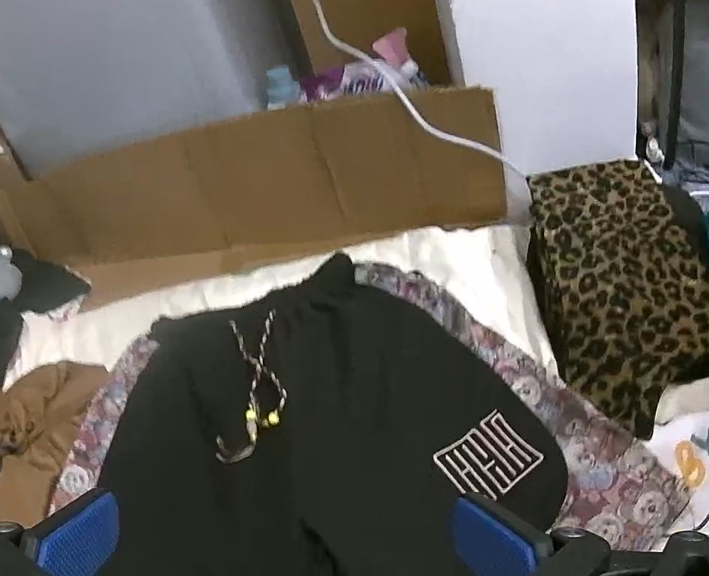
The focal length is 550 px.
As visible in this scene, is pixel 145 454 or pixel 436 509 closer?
pixel 436 509

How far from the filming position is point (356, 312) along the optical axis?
0.683 metres

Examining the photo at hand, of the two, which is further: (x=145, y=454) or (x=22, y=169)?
(x=22, y=169)

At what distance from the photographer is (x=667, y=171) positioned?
0.834 meters

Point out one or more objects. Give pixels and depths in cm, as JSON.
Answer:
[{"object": "leopard-print bag", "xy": [622, 277], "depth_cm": 55.9}]

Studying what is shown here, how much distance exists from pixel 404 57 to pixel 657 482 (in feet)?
2.165

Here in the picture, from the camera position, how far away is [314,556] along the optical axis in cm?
46.1

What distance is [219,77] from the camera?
783 mm

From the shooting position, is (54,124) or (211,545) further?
(54,124)

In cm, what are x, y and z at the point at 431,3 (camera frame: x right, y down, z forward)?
(14.6, -50.6, 88.8)

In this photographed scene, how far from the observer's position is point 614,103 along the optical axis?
667mm

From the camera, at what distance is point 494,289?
2.228 ft

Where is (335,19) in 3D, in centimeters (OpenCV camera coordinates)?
(-2.3, -49.1, 92.9)

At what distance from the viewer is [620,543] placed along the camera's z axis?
1.384 ft

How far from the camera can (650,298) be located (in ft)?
1.782

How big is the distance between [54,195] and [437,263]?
2.210 feet

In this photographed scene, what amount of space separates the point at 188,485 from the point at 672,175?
87.1cm

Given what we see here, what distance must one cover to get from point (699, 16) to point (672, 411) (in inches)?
25.48
